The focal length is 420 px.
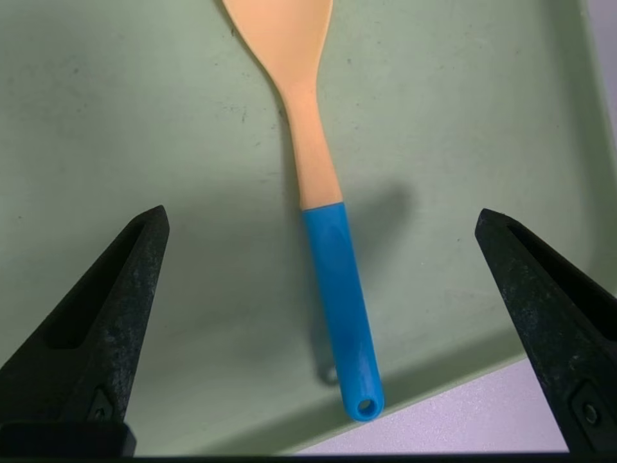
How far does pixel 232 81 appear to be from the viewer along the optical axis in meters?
0.141

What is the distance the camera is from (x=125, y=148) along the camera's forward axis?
0.454ft

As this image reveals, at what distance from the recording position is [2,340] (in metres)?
0.140

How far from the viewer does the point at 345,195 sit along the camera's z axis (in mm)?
152

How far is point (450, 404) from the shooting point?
171mm

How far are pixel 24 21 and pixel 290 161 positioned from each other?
97 millimetres

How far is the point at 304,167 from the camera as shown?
0.457ft

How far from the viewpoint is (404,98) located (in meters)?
0.151

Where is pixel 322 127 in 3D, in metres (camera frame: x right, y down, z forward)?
(0.005, -0.037, 0.147)

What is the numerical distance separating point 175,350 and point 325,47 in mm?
121

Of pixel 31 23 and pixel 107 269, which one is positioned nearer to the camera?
pixel 107 269

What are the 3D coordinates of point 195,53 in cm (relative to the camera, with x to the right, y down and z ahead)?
(-3.8, -6.0, 13.8)

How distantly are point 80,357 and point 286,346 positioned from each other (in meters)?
0.094

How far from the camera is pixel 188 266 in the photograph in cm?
14.7

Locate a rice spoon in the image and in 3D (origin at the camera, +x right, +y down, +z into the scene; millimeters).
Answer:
[331, 283], at (7, 17, 139)

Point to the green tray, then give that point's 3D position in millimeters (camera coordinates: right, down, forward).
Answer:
[42,129], at (-89, -34, 134)

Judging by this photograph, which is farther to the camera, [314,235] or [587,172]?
[587,172]

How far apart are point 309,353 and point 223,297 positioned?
0.039 m

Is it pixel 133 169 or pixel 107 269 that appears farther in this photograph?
pixel 133 169
